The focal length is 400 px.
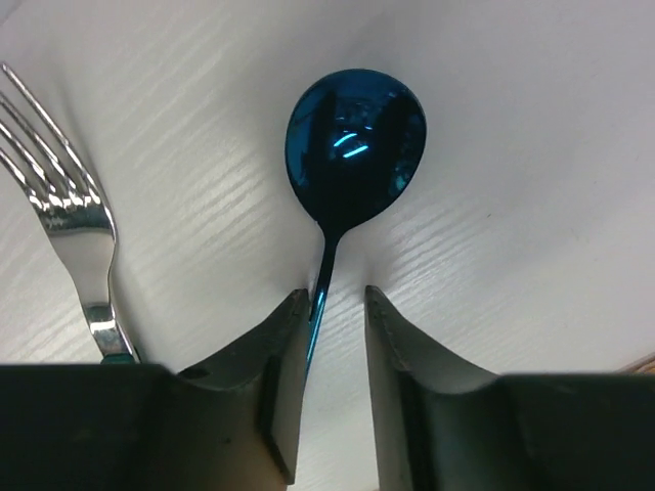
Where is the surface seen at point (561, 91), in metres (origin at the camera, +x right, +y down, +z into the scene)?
(0.069, -0.047, 0.120)

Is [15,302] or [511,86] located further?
[15,302]

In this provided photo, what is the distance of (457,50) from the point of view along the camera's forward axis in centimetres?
11.5

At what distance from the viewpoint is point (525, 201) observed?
0.441 ft

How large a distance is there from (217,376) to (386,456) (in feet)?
0.14

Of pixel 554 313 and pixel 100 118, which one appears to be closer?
pixel 100 118

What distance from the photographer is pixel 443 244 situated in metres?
0.14

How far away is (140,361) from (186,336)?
0.073ft

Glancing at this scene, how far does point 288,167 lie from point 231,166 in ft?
0.06

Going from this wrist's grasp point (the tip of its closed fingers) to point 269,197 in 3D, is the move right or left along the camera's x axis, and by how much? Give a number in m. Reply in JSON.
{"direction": "left", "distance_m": 0.022}

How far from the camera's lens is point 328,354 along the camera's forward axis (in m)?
0.16

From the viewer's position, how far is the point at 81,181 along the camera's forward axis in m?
0.13

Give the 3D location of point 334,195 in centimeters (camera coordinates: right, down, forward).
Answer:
(0.0, -1.6, 12.6)

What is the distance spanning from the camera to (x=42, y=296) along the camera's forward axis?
0.14m

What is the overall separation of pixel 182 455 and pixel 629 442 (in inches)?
1.58

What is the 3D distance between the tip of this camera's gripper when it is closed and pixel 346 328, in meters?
0.01

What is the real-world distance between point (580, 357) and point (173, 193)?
0.17 m

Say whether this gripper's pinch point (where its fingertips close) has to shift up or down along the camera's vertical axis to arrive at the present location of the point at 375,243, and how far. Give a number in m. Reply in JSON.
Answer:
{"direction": "up", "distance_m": 0.020}

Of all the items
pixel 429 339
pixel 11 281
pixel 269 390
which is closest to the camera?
pixel 269 390

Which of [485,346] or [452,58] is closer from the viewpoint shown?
[452,58]

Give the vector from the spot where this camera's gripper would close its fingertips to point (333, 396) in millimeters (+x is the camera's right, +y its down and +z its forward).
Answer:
(-1, 44, 20)

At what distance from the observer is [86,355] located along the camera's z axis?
0.513 feet

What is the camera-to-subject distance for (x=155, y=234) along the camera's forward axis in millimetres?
136

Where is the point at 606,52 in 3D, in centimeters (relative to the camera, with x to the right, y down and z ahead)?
(8.0, -5.7, 11.6)

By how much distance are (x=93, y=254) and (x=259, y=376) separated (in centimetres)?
9.8

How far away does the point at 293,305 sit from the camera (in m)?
0.12

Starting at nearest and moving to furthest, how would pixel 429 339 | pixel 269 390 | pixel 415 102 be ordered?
pixel 269 390 < pixel 429 339 < pixel 415 102
